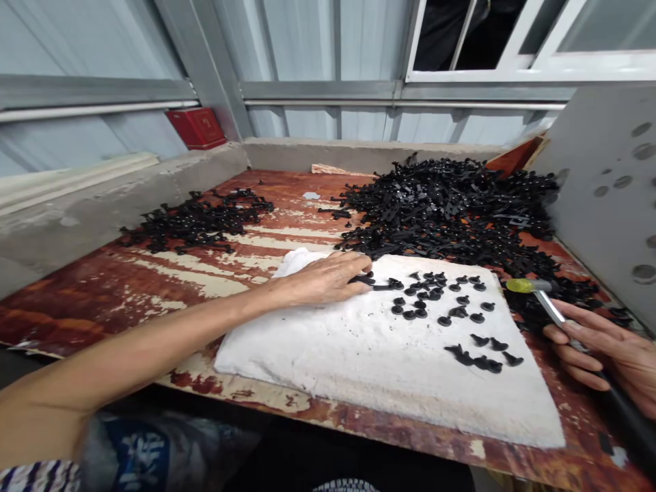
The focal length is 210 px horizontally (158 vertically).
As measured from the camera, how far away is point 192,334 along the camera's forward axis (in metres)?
0.195

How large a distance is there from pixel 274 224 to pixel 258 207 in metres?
0.095

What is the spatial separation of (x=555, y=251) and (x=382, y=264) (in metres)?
0.358

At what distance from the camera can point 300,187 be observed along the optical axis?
691 millimetres

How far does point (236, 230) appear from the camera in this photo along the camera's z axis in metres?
0.488

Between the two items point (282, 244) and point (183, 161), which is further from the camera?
point (183, 161)

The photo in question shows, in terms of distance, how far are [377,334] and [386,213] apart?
335 millimetres

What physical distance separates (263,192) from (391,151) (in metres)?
0.445

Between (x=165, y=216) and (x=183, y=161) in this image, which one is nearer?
(x=165, y=216)

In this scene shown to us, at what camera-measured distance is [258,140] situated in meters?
0.803

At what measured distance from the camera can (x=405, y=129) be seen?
28.86 inches

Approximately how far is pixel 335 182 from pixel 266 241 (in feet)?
1.295

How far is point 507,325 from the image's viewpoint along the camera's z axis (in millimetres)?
253

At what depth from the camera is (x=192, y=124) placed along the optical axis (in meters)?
0.658

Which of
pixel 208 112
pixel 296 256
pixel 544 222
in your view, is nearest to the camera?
pixel 296 256

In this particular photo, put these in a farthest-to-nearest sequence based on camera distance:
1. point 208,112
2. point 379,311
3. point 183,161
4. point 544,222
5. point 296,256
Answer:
1. point 208,112
2. point 183,161
3. point 544,222
4. point 296,256
5. point 379,311

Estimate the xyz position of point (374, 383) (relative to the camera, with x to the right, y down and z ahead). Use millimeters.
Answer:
(49, 189, 215)

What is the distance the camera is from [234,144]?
0.786 m

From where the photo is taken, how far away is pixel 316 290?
0.230 meters

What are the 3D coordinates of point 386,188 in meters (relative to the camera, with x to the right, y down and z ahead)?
(0.157, -0.201, 0.561)

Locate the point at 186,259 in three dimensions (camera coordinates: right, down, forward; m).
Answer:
(-0.269, 0.035, 0.424)

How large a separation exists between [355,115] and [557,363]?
0.943 m

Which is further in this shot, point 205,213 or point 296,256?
point 205,213
